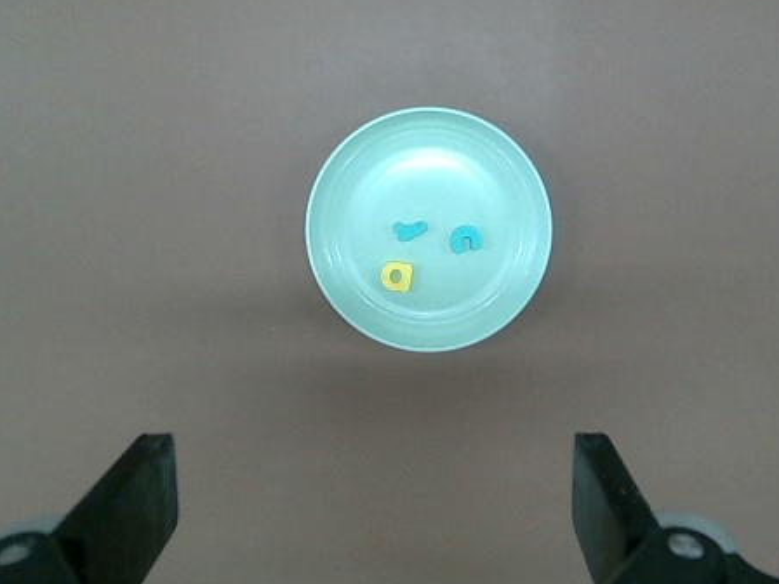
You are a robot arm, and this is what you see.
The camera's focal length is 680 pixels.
Quick one: gripper-relative move to the round pale mint-green plate @ (439, 172), all three components?
Right: 1.0 inches, up: 1.7 inches, forward: 15.8 inches.

